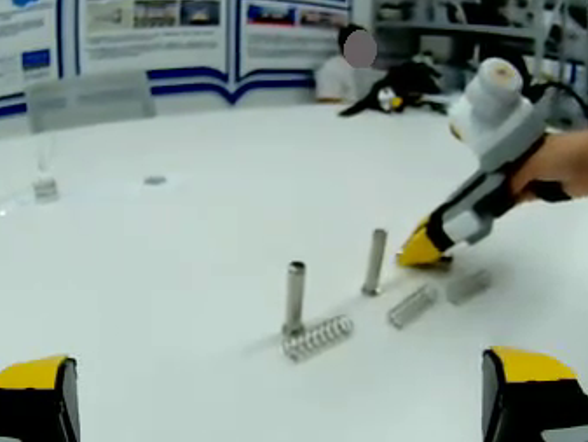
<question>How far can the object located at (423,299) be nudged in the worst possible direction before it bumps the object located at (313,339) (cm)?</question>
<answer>3.0</answer>
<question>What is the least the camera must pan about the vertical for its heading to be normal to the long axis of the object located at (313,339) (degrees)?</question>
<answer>34</answer>
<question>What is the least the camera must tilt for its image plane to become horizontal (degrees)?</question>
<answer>64</answer>
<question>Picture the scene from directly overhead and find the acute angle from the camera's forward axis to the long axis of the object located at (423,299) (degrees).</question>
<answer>49</answer>
